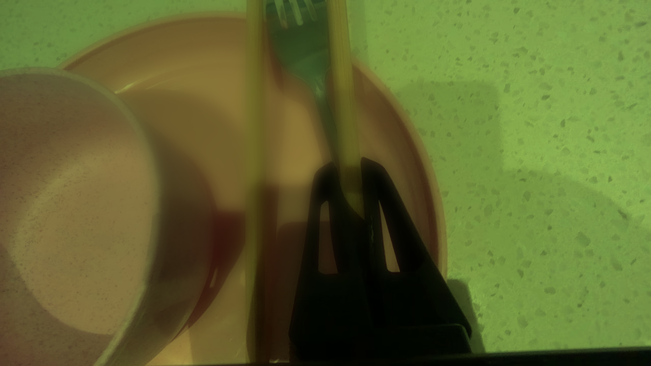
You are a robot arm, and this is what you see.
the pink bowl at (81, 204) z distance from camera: 6.1 inches
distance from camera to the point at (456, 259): 5.6 inches
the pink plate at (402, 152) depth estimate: 5.6 inches
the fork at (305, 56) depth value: 5.5 inches
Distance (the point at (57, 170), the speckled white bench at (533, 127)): 8.7 inches
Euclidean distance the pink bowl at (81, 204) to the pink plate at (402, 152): 5.9 inches
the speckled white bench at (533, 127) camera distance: 5.9 inches
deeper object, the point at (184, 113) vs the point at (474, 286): The point at (184, 113)
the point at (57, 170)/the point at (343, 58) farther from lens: The point at (57, 170)
